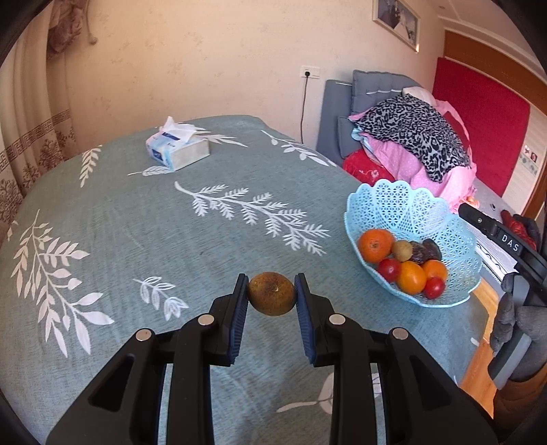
Is the brown fruit near (271, 293) less than 20cm from the camera? Reply YES or NO. -> YES.
Measure how far the brown fruit near (271, 293) and point (250, 295) are from each other. Tell me briefly. -> About 1.2cm.
How far away from the viewer does point (171, 80) sit? Tell me briefly. -> Somewhere near 83.6cm.
